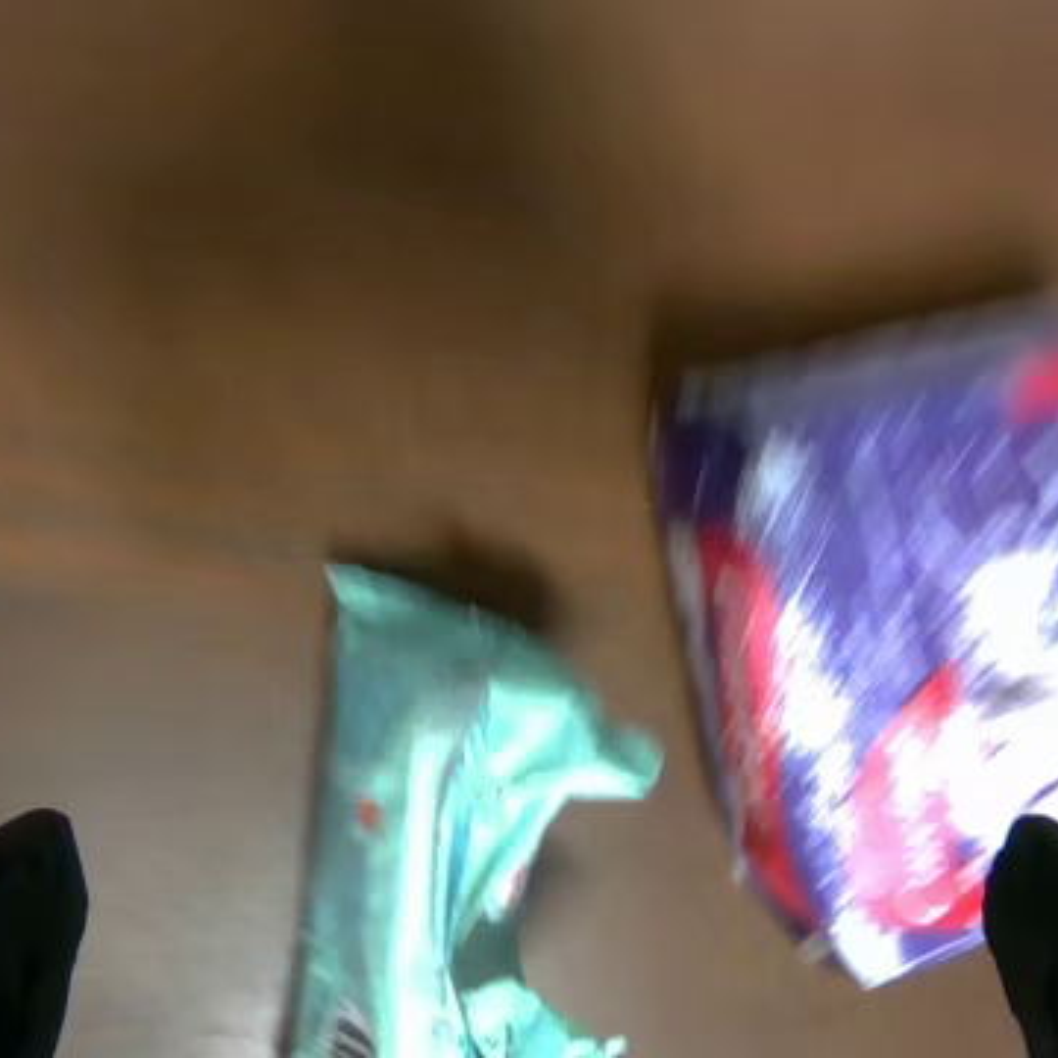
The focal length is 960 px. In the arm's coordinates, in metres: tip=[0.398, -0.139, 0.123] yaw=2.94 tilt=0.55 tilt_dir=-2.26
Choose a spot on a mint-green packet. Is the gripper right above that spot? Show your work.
Mint-green packet: at (477, 739)
Spot straight below the gripper: (385, 702)
Gap right in the picture ≈ 0.016 m
Gap up in the picture ≈ -0.006 m
Picture right, in the arm's axes = (cos(yaw), sin(yaw)) = (cos(2.94), sin(2.94)) = (-0.980, 0.200)
Picture up, in the arm's axes = (-sin(yaw), cos(yaw)) = (-0.200, -0.980)
Move = gap right × picture right + gap up × picture up = 0.016 × (-0.980, 0.200) + (-0.006) × (-0.200, -0.980) = (-0.014, 0.009) m
New position = tip + move = (0.398, -0.139) + (-0.014, 0.009) = (0.384, -0.130) m
Distance to move = √((-0.014)² + 0.009²) = 0.017 m
Lined up (within 0.02 m)? 0.017 < 0.02, so yes
